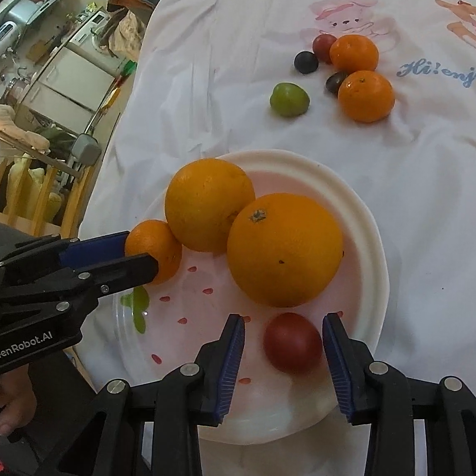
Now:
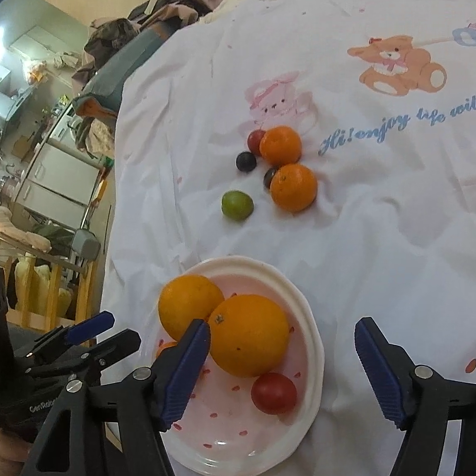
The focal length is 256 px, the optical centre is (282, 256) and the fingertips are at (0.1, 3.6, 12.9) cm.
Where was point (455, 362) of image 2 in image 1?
out of view
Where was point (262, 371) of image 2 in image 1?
[294, 302]
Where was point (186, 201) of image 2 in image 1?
[222, 92]
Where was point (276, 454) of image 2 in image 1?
[283, 424]
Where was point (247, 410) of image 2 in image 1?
[254, 353]
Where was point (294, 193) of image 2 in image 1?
[367, 101]
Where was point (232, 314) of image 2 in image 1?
[279, 213]
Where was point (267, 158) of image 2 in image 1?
[336, 62]
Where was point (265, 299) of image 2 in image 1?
[320, 208]
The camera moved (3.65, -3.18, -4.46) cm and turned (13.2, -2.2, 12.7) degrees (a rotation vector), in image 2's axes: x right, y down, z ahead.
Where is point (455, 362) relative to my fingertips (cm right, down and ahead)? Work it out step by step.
Same point in image 1: out of view, so can't triangulate
Depth by eye ≈ 12.2 cm
Right of the camera ≈ 10.7 cm
Down from the camera ≈ 6.6 cm
Offset = (right, down, depth) - fingertips = (10.7, 6.6, 12.2) - (0.1, 3.6, 12.9) = (10.6, 3.0, -0.7) cm
If I closed now, would that point be between the fingertips? no
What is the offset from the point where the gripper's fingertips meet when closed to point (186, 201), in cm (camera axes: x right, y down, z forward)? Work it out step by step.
Same point in image 1: (222, 92)
Lens distortion: too large to triangulate
Depth by eye ≈ 30.1 cm
Right of the camera ≈ -12.1 cm
Down from the camera ≈ -6.9 cm
Offset = (right, down, depth) - fingertips = (-12.1, -6.9, 30.1) - (0.1, 3.6, 12.9) = (-12.2, -10.5, 17.2) cm
If I closed now, would that point be between the fingertips? no
